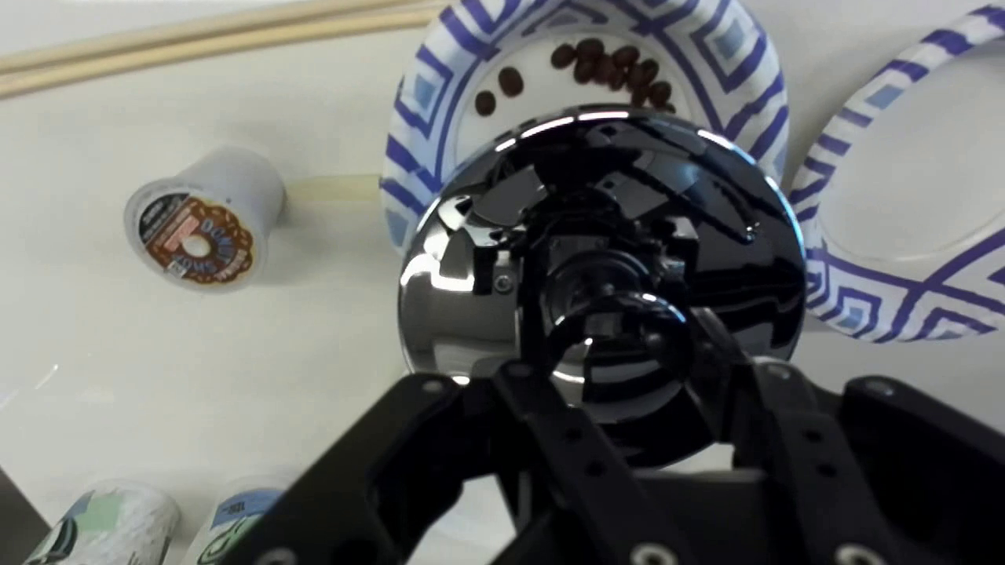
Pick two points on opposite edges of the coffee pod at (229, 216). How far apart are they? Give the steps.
True size ≈ 5.9 cm
Edges: (143, 260), (284, 190)
Apparent size = sqrt((284 - 143)^2 + (260 - 190)^2) = 157 px
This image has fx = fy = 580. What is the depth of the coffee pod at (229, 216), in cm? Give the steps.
Distance from the camera = focal length * true size / apparent size = 580 * 5.9 / 157 = 21.8 cm
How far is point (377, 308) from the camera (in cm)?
28.9
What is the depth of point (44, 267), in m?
0.273
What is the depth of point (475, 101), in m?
0.220
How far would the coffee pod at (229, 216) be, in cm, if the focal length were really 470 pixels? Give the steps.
Distance from the camera = focal length * true size / apparent size = 470 * 5.9 / 157 = 17.7 cm
